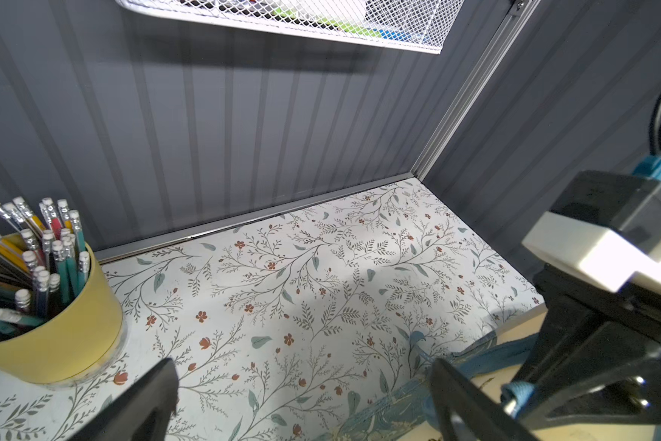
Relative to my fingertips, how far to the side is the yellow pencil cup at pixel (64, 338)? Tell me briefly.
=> Looks like 22.1 cm to the left.
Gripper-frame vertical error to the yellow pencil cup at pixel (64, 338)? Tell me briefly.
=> It's 10.7 cm down in the gripper's frame.
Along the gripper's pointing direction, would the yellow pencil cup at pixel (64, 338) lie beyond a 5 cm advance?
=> yes
